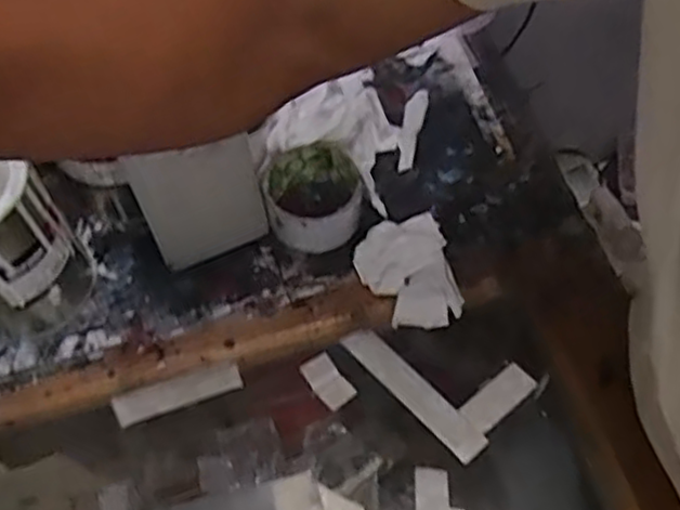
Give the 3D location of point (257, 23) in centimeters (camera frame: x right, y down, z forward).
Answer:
(-3.1, -8.7, 30.4)

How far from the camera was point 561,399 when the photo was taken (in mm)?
590

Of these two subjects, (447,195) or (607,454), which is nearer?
(607,454)

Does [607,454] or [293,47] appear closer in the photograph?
[293,47]

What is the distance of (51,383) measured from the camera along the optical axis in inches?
24.59

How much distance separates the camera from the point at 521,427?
58.3 centimetres

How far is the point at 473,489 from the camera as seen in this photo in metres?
0.557

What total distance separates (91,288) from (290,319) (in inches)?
7.19

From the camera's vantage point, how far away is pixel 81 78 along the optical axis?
0.868 feet

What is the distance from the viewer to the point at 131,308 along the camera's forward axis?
661 millimetres

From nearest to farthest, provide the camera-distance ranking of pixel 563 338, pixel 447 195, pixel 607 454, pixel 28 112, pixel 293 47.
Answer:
pixel 28 112, pixel 293 47, pixel 607 454, pixel 563 338, pixel 447 195

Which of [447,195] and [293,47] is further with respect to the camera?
[447,195]

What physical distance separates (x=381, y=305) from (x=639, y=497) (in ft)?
0.829

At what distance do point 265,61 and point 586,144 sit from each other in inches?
59.98

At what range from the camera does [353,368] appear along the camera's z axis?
0.617 meters

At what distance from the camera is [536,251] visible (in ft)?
2.199

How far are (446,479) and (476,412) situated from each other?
0.060 meters

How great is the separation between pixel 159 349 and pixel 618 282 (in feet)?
1.305

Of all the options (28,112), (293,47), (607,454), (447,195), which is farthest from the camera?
(447,195)

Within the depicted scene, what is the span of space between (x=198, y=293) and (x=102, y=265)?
9.7 cm

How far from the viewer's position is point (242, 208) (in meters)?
0.670

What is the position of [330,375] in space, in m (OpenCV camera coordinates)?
(-0.007, 0.100, 0.614)

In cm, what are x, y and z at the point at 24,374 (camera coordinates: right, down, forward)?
(-26.3, 10.1, 63.3)
